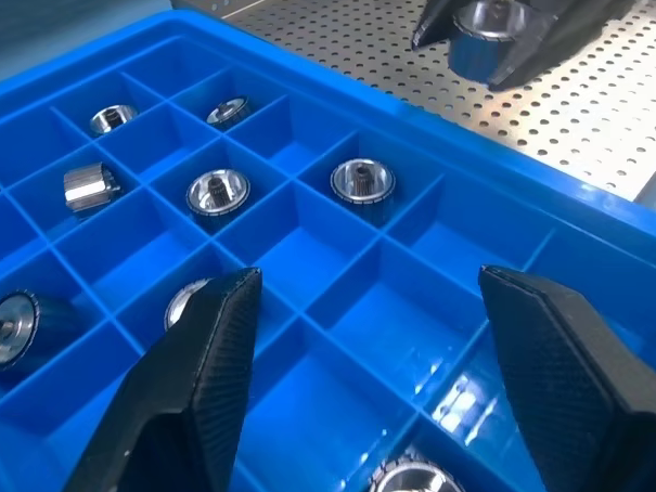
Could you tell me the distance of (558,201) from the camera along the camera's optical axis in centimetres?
17.6

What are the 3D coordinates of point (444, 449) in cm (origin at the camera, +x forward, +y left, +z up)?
(14.1, -3.9, -6.8)

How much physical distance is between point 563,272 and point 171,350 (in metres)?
0.181

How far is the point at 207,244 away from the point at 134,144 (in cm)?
11.3

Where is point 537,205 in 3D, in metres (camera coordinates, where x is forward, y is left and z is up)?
(0.184, -0.091, 0.018)

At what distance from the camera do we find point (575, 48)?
0.516 ft

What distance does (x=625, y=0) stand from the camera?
15.3cm

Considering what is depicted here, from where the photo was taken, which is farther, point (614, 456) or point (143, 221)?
point (143, 221)

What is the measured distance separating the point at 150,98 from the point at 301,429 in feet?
0.738

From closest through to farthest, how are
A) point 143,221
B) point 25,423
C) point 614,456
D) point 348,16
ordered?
point 614,456 < point 25,423 < point 143,221 < point 348,16

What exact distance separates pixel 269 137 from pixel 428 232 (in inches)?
4.51

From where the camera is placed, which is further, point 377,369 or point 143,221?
point 143,221

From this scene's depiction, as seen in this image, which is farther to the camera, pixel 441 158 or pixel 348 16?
pixel 348 16

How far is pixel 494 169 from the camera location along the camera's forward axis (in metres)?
0.189

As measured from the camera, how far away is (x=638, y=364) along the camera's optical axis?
63 mm

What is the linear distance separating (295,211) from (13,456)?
152mm

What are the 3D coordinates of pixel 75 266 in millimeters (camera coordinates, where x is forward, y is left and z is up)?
(206, 125, -10)

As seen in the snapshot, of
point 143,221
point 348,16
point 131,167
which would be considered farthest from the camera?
point 348,16

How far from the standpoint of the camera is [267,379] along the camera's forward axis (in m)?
0.172

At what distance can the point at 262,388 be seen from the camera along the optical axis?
0.173 metres

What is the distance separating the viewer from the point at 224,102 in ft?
0.924

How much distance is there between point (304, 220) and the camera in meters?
0.227

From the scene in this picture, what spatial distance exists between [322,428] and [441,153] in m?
0.135
